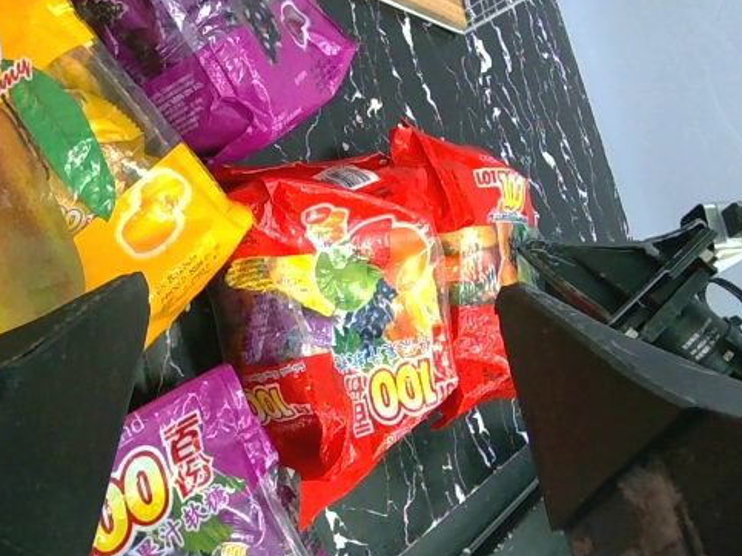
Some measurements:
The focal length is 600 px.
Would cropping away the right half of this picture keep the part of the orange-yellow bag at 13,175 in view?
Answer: yes
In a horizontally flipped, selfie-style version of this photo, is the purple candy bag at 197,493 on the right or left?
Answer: right
